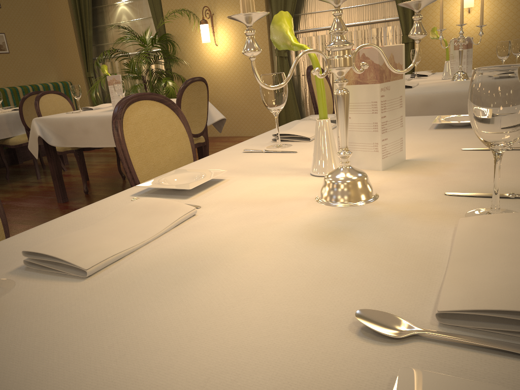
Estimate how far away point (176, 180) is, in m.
1.065
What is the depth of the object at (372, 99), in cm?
103.7
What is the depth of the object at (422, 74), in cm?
385.5
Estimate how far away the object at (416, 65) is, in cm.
365.9
